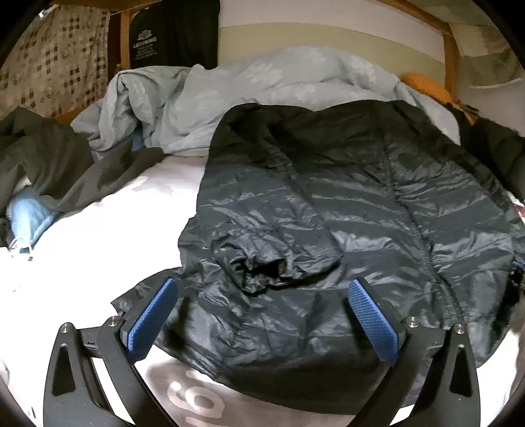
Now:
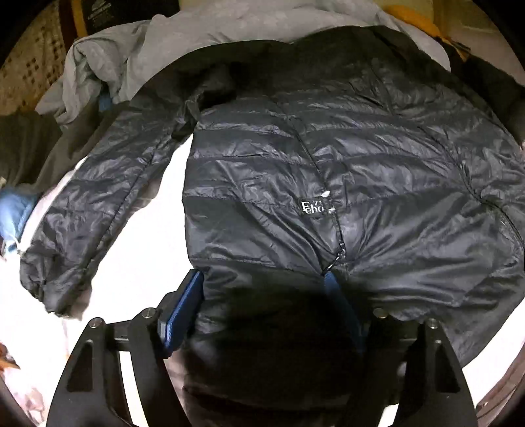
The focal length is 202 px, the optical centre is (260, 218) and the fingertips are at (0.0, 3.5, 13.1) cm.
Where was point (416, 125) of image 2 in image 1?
[402, 204]
